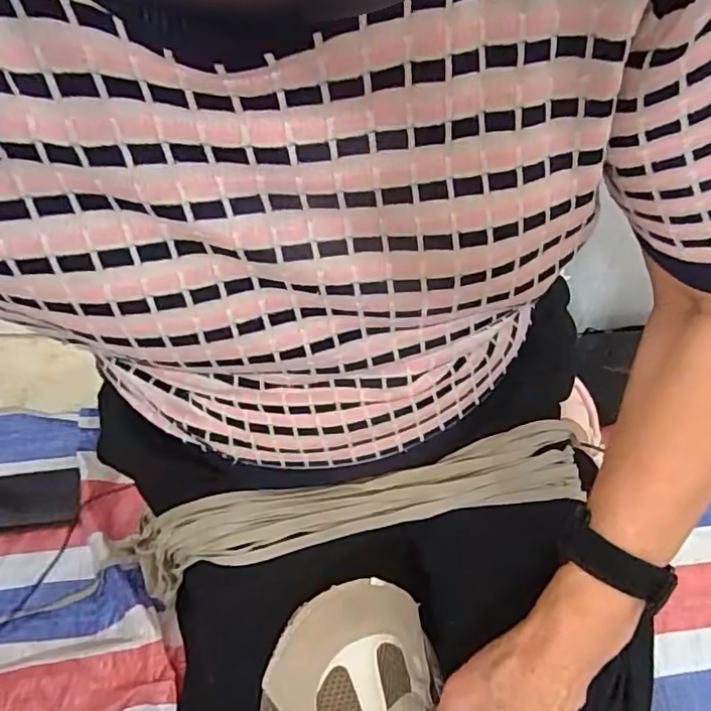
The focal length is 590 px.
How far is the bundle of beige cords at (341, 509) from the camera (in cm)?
44.2
